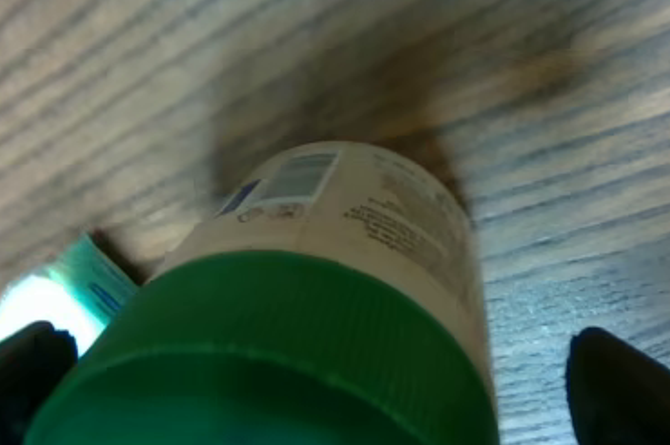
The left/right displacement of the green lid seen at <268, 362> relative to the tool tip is 0.3 inches left.
